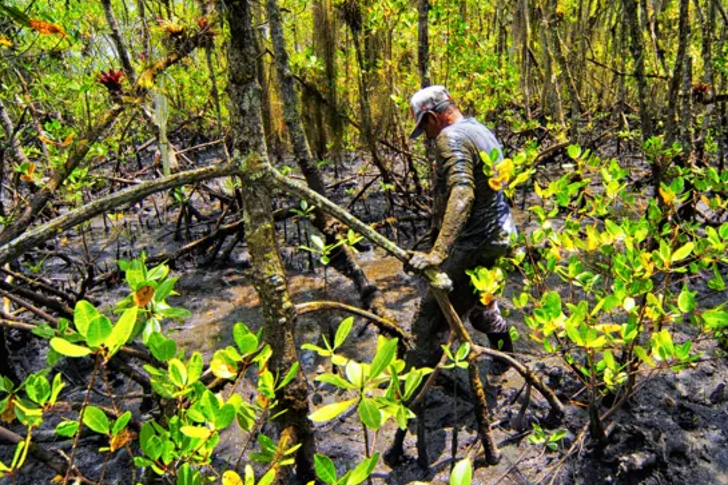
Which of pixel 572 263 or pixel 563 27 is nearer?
pixel 572 263

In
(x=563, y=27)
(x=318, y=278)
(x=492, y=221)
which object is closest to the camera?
(x=492, y=221)

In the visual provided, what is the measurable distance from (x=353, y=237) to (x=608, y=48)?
11.8 metres

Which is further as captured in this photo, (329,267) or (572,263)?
(329,267)

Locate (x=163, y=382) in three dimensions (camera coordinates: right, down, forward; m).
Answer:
(-0.65, 0.46, 1.71)

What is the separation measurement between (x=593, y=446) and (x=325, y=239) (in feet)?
9.83

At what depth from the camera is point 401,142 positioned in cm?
659

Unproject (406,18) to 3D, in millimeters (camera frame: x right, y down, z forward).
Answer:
(549, -2761, 5592)

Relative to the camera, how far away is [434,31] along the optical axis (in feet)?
22.3

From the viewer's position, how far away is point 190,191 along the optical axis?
266 inches

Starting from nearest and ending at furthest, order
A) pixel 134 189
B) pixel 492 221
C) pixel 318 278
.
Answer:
pixel 134 189
pixel 492 221
pixel 318 278

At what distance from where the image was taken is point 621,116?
29.7 ft

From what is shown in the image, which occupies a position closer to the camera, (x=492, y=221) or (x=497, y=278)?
(x=497, y=278)

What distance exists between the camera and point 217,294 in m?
5.59

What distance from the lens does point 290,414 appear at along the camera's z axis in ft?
7.43

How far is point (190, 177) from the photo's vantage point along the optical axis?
173cm

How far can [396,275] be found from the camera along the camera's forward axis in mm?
5666

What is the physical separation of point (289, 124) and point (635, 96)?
36.7ft

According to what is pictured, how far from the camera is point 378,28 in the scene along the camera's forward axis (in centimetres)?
571

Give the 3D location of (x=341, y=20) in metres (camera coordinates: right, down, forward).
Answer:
(-0.24, -2.71, 5.68)

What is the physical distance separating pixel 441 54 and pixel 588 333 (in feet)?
20.2

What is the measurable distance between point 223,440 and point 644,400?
2748mm

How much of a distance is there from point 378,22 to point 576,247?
4.34 meters
